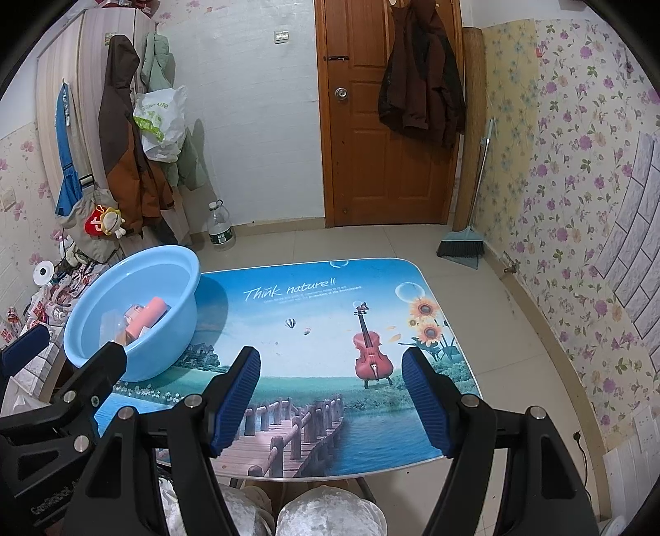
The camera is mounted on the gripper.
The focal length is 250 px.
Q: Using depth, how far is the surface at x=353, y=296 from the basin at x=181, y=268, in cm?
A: Approx. 28.1 centimeters
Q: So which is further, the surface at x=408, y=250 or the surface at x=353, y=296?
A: The surface at x=408, y=250
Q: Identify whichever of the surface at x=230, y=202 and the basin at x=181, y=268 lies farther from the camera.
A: The surface at x=230, y=202
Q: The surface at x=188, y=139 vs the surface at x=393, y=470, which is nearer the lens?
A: The surface at x=393, y=470
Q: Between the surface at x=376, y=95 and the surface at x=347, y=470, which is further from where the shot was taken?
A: The surface at x=376, y=95
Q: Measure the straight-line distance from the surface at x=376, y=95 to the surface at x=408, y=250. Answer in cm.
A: Approx. 96.9 centimeters
